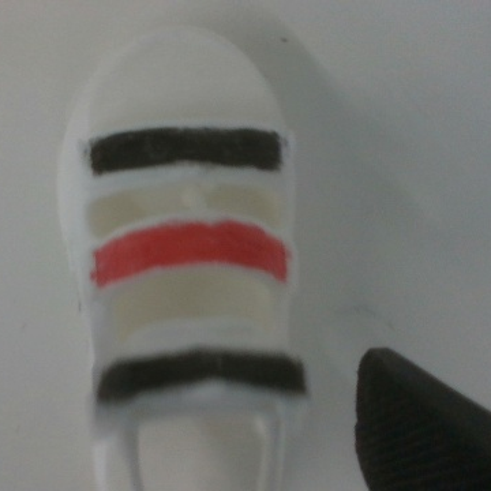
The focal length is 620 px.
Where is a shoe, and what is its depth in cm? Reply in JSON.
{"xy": [187, 259], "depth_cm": 12.7}
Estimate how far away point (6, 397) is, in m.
0.151
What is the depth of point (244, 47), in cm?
15.0
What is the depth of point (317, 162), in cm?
15.3
